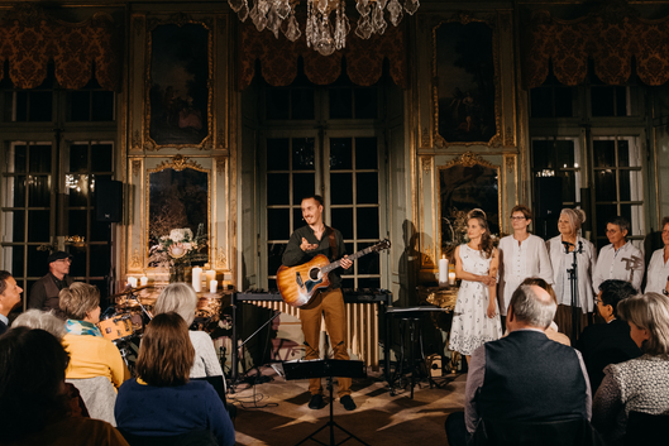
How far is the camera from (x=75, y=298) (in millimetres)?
2991

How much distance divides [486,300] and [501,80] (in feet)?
9.52

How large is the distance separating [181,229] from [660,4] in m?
6.66

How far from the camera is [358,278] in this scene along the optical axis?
6.84 metres

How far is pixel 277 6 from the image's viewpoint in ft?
12.0

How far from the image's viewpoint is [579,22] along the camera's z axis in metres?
6.44

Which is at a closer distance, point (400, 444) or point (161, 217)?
point (400, 444)

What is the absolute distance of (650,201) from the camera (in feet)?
22.4

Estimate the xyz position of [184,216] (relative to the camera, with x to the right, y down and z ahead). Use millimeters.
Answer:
(-1850, -76, 6324)

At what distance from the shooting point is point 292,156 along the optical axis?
7018 mm

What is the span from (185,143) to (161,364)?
15.7ft

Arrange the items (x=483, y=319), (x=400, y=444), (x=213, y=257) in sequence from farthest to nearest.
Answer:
1. (x=213, y=257)
2. (x=483, y=319)
3. (x=400, y=444)

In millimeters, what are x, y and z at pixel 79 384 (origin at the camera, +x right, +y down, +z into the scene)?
(-1279, 811, 2561)

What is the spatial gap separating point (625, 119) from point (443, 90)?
2.65 m

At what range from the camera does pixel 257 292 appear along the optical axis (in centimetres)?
549

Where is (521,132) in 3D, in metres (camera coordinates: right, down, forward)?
(2.34, -1.13, 6.40)

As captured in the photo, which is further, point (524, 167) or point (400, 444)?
point (524, 167)

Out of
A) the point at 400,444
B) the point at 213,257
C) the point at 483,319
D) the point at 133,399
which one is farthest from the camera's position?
the point at 213,257

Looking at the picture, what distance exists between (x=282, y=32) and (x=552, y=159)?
3.93m

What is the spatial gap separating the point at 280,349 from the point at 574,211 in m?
3.90

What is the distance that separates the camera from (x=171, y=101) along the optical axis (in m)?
6.43

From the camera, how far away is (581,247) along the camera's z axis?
5.04m
